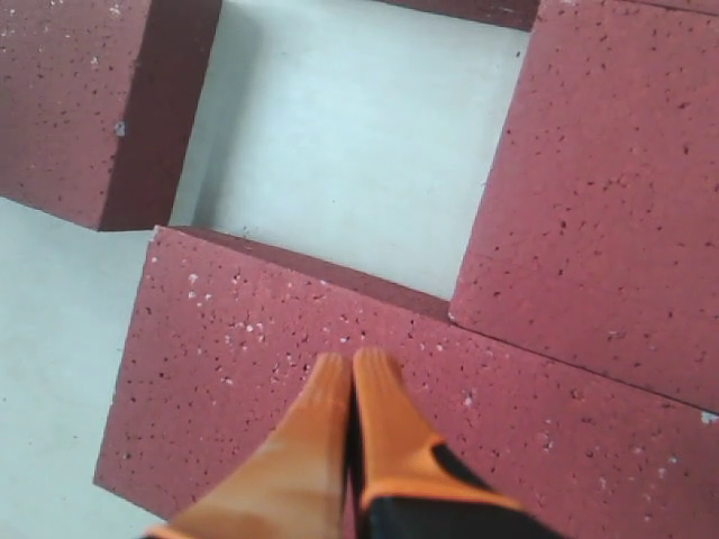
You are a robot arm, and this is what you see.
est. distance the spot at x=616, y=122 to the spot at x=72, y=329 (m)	0.285
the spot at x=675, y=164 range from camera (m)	0.177
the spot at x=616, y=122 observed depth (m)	0.181
